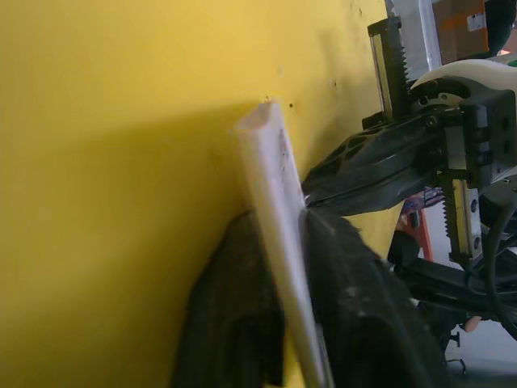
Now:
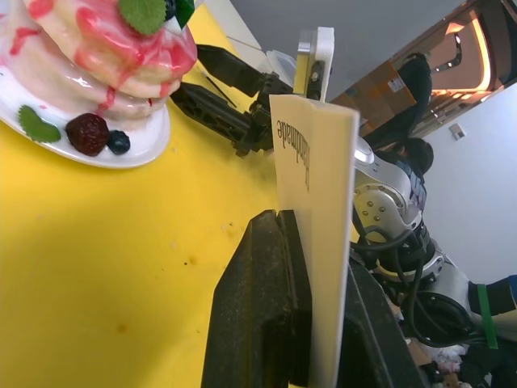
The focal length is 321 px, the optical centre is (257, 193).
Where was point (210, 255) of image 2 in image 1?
[304, 86]
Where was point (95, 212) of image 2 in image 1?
out of view
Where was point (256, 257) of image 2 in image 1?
on the gripper
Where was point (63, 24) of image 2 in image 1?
out of view
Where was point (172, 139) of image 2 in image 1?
out of view
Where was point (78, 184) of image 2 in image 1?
out of view
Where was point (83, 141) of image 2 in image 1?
out of view
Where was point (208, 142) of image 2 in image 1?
out of view
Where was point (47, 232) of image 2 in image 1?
out of view
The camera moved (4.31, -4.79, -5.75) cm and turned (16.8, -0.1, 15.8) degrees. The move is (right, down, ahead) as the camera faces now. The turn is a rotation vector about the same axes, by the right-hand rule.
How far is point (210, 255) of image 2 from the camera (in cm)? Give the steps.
Same point in image 1: (304, 86)
Lens distortion: small
With the camera's turn undone = (304, 86) rotated by (-16.8, 0.1, -15.8) degrees = (285, 175)
Parallax in y = 175 - 255 = -80 px
Pixels from centre = 175 - 193 = -18 px
Depth = (focal length * move down - pixels from centre * move ahead) / parallax = (321 * (-4.79) - (-18) * (-5.75)) / (-80) = (-1537.59 - 103.5) / (-80) = -1641.09 / (-80) = 20.5 cm
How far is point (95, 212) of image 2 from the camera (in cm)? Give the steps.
Same point in image 1: out of view, so can't triangulate
Estimated depth ≈ 15.9 cm
